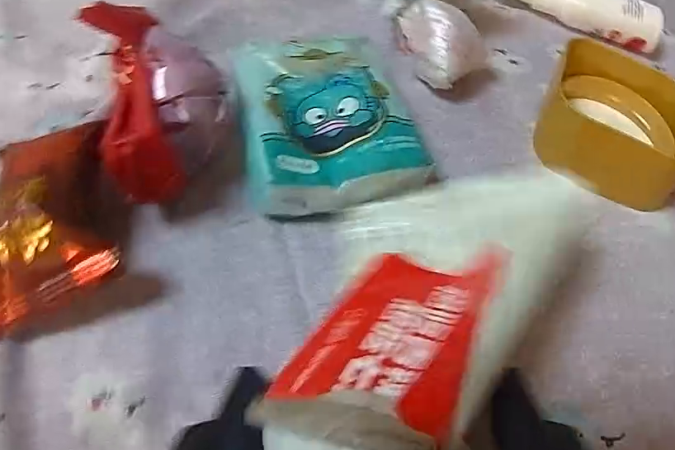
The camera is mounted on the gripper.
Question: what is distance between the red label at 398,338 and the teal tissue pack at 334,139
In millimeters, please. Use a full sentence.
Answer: The actual distance between the red label at 398,338 and the teal tissue pack at 334,139 is close to 82 mm.

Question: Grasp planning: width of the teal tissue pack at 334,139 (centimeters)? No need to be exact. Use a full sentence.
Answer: The real width of the teal tissue pack at 334,139 is roughly 5 cm.

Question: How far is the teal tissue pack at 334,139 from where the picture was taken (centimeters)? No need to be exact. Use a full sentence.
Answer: From the lens, the teal tissue pack at 334,139 is about 16 cm away.

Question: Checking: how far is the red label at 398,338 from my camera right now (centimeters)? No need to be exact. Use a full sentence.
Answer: Along the camera's viewing axis, the red label at 398,338 is 10 cm out.

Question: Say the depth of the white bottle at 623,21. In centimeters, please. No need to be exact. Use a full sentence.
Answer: In camera coordinates, the white bottle at 623,21 has a depth of 24 cm.

